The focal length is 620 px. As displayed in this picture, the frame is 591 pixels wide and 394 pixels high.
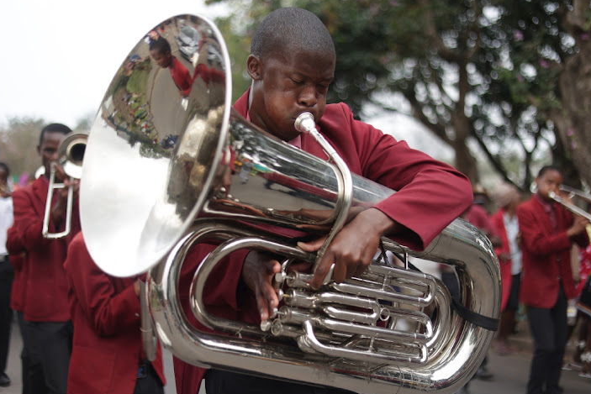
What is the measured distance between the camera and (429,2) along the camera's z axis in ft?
31.7

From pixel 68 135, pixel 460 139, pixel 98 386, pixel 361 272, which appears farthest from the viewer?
pixel 460 139

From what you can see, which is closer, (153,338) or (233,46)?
(153,338)

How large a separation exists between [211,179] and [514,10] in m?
8.14

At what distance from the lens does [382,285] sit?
5.78ft

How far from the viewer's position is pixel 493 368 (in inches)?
272

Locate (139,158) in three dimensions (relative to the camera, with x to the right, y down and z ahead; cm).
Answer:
(-47, -12, 185)

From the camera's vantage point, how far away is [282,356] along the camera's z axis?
1.68 m

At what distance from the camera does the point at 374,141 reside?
2.02 m

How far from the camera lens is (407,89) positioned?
1258 cm

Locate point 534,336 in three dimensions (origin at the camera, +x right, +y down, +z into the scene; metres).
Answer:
(1.93, 1.13, 5.00)

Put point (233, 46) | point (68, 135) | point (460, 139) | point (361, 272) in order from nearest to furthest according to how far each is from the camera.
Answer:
point (361, 272)
point (68, 135)
point (460, 139)
point (233, 46)

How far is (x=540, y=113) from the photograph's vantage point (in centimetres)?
761

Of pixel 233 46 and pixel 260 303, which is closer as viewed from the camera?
pixel 260 303

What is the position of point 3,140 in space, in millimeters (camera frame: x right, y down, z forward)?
(-14599, -2820, 30848)

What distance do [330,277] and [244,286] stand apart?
1.21 feet

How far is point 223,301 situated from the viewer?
6.09 feet

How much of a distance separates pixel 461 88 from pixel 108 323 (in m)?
9.23

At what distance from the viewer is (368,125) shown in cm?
206

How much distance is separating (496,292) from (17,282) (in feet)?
12.3

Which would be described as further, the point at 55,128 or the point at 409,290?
the point at 55,128

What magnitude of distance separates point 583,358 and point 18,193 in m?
5.54

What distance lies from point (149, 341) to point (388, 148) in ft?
3.20
